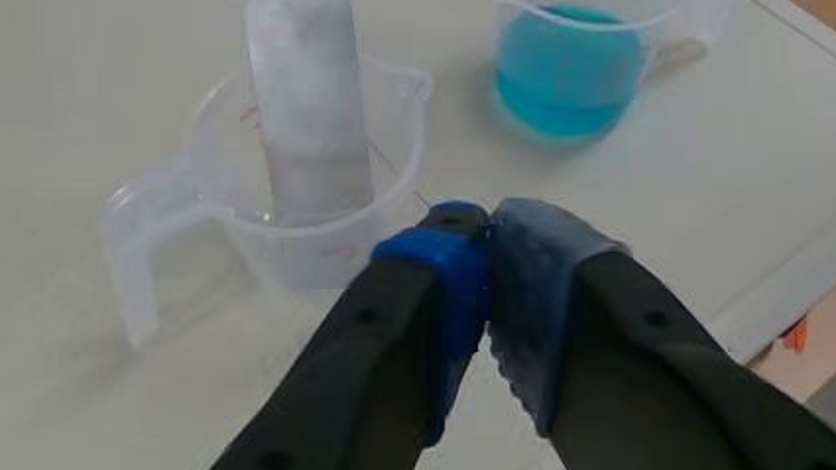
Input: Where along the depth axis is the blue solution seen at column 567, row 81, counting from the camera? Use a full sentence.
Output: The blue solution seen at column 567, row 81 lies at roughly 374 millimeters from the camera.
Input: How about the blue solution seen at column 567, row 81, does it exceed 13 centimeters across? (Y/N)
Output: N.
